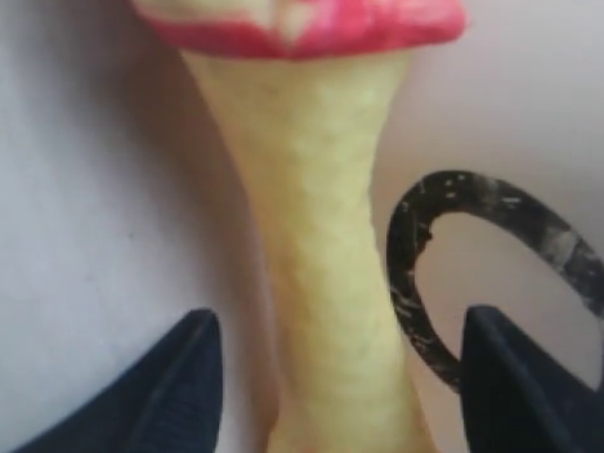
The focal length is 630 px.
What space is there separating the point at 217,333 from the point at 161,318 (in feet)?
0.106

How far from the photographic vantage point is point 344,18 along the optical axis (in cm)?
8.3

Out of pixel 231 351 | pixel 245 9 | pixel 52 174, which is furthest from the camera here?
pixel 231 351

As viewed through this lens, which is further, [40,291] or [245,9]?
[40,291]

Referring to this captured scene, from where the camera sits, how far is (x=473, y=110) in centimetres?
13.8

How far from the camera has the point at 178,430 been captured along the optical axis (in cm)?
9.3

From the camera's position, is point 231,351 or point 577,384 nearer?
point 577,384

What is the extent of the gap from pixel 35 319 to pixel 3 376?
0.010 meters

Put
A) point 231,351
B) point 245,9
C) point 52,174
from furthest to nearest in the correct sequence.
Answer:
1. point 231,351
2. point 52,174
3. point 245,9

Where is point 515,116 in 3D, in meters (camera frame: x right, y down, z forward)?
(0.046, -0.023, 0.132)

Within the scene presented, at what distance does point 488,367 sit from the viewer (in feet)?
0.331

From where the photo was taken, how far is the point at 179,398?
93mm

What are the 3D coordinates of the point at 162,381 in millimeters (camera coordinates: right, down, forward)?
(-19, 21, 92)

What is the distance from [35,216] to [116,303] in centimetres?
2.6

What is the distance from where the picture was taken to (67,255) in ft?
0.398

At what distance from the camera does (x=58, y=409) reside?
12.6 cm

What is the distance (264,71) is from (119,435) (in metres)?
0.051

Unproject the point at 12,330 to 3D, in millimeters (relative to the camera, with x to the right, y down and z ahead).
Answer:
(-50, 18, 116)

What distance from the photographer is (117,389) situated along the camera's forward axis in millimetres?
90

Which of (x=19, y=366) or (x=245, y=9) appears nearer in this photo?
(x=245, y=9)

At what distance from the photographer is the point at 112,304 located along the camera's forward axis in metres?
0.131

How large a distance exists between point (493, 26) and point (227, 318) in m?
0.090
